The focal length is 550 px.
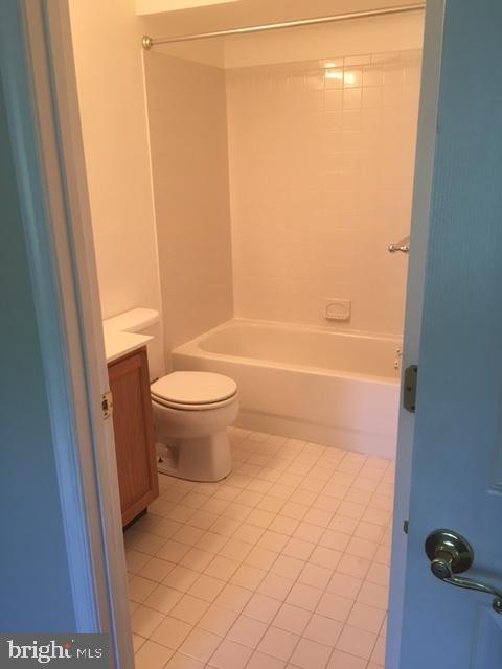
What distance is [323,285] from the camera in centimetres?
352

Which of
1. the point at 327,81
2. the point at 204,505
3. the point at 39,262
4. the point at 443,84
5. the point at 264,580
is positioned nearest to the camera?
the point at 443,84

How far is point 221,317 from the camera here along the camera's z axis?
3703mm

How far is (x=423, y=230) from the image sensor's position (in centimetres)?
88

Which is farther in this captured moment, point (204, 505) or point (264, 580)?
point (204, 505)

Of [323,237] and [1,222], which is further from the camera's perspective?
[323,237]

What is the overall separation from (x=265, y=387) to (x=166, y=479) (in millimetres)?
726

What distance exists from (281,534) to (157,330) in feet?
3.83

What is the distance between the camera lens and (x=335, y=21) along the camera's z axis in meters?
2.50

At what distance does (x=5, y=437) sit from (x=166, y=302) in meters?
1.87

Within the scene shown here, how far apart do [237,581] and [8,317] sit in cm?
136

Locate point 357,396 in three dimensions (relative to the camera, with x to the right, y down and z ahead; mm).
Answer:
(539, 316, 2820)

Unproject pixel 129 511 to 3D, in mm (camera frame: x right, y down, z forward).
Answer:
(-478, 695, 2176)

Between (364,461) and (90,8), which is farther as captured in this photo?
(364,461)

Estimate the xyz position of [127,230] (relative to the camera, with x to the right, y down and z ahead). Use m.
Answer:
(-0.61, -0.51, 2.74)

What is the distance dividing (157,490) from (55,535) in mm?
1084

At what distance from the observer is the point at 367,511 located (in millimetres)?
2416

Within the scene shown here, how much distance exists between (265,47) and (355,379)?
2.02 meters

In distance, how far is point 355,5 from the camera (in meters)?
2.64

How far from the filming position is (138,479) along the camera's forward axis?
7.27 ft

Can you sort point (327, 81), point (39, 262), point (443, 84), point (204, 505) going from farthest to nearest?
point (327, 81) → point (204, 505) → point (39, 262) → point (443, 84)

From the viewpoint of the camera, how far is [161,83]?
2852mm

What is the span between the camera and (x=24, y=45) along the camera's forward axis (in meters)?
0.96
